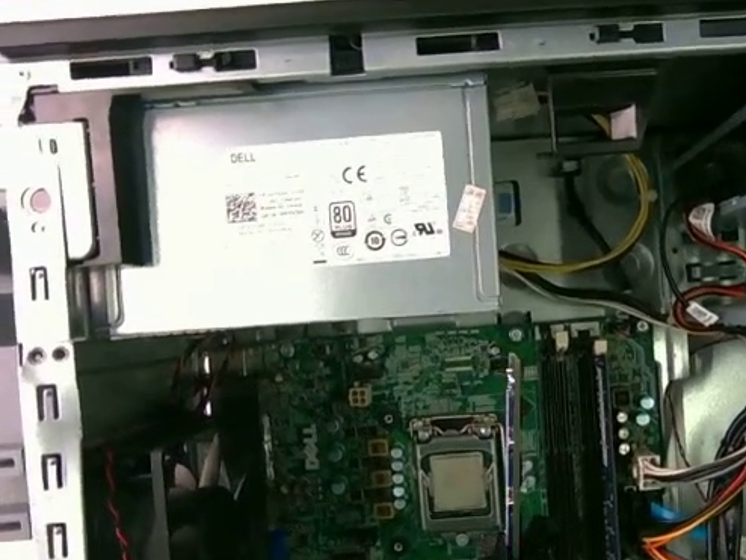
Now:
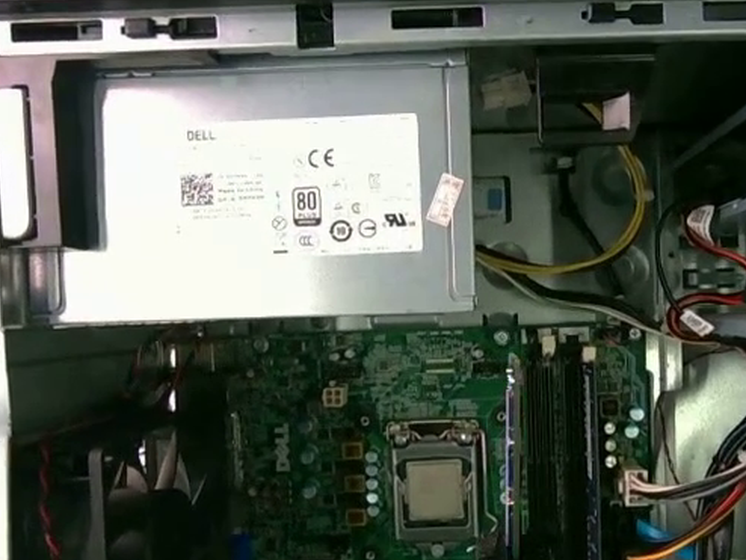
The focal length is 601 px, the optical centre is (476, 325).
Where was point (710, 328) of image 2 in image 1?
[715, 318]
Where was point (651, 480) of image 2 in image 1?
[663, 465]
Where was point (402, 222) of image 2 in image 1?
[430, 231]
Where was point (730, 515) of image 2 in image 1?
[739, 495]
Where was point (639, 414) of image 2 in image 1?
[649, 402]
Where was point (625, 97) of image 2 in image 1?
[631, 109]
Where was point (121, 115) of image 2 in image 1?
[170, 142]
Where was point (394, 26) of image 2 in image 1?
[419, 52]
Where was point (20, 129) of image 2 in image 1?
[81, 158]
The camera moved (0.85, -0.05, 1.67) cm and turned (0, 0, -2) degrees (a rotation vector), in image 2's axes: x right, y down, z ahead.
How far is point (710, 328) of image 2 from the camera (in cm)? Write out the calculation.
In image 1: (715, 318)
Lens distortion: small
Corrected for the turn = (715, 318) rotated by (0, 0, 2) degrees = (715, 326)
Disparity in x = 715 - 710 = 5 px, too small to triangulate
Depth: about 25.1 cm
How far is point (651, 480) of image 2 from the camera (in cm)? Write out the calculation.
In image 1: (663, 465)
Lens distortion: small
Corrected for the turn = (663, 465) rotated by (0, 0, 2) degrees = (658, 471)
Disparity in y = 471 - 480 = -9 px, too small to triangulate
Depth: about 33.8 cm
